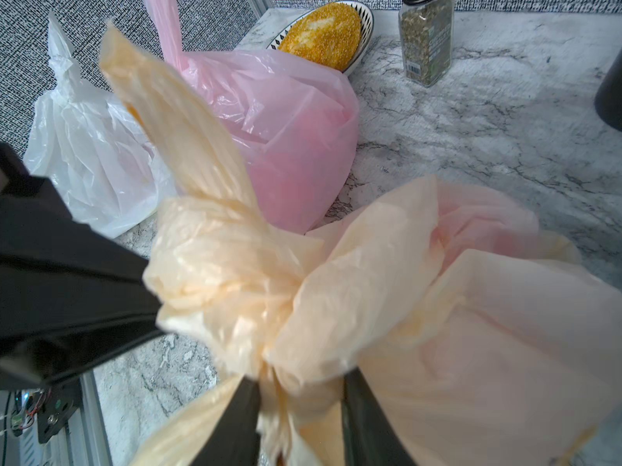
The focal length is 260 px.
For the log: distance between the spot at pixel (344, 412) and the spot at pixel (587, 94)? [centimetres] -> 36.3
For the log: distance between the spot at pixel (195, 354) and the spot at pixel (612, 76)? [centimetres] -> 48.7
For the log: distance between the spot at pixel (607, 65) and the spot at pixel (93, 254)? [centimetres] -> 44.3
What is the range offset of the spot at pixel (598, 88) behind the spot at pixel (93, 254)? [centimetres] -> 15.8
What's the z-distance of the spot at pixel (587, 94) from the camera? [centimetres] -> 26.1
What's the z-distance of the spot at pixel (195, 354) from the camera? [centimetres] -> 31.9
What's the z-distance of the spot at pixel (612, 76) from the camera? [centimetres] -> 22.7
